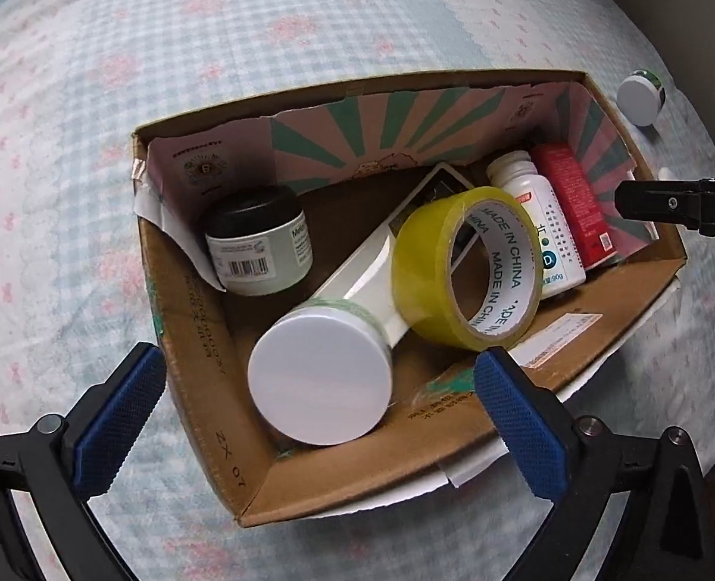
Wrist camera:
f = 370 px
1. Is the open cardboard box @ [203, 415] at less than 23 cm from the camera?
Yep.
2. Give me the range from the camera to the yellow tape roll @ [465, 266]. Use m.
I'd say 0.245 m.
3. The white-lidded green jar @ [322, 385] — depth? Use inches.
I'd say 6.5 in.
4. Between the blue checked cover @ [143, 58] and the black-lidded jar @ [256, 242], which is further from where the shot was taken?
That would be the blue checked cover.
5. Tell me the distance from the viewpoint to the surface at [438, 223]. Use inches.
It's roughly 7.2 in from the lens.
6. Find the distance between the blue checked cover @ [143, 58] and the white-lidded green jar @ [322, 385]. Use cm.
Approximately 31.2 cm.
